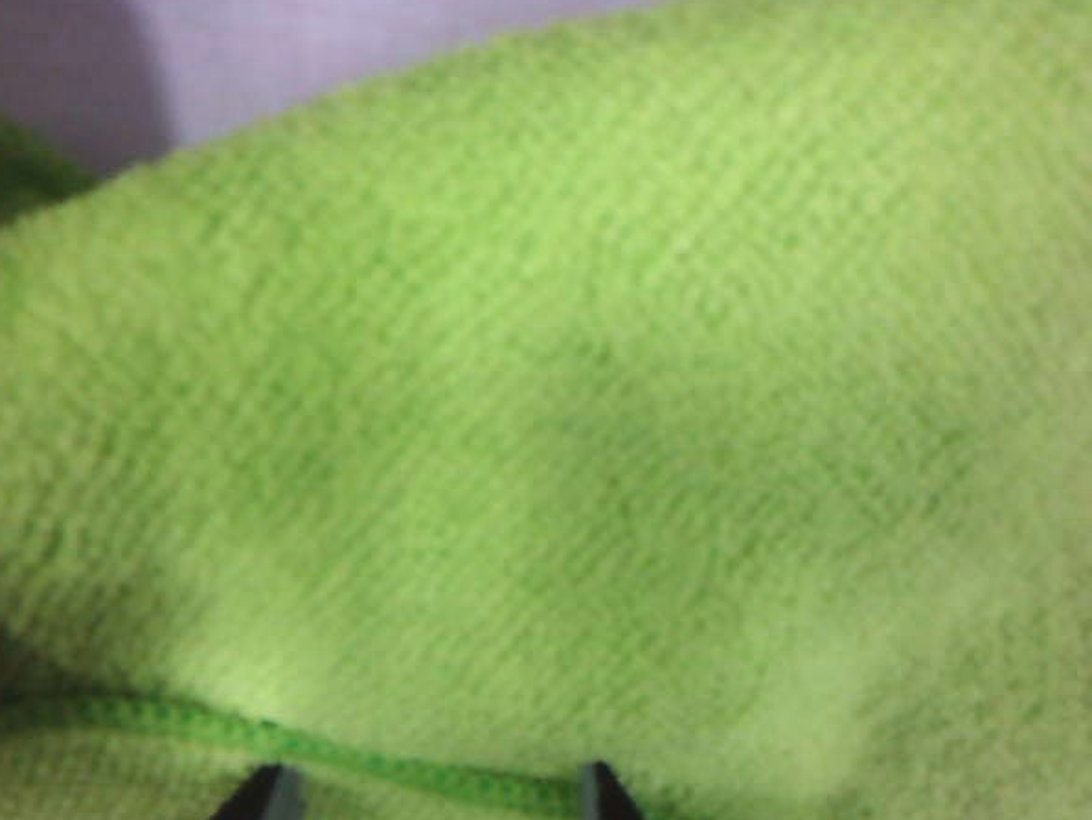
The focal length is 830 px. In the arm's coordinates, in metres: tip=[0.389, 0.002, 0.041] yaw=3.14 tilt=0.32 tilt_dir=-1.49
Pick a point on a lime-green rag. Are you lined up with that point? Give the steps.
Lime-green rag: at (591, 388)
Going straight down, the gripper lands at: (439, 759)
Gap right in the picture: about 0.016 m
Gap up in the picture: about 0.044 m
Picture right, in the arm's axes = (cos(yaw), sin(yaw)) = (cos(3.14), sin(3.14)) = (-1.000, 0.002)
Picture up, in the arm's axes = (-sin(yaw), cos(yaw)) = (-0.002, -1.000)
Move = gap right * picture right + gap up * picture up = 0.016 * (-1.000, 0.002) + 0.044 * (-0.002, -1.000) = (-0.016, -0.044) m
New position = tip + move = (0.389, 0.002) + (-0.016, -0.044) = (0.373, -0.042) m
Distance to move = sqrt((-0.016)^2 + (-0.044)^2) = 0.047 m
Lined up (within 0.02 m)? 0.047 >= 0.02, so no
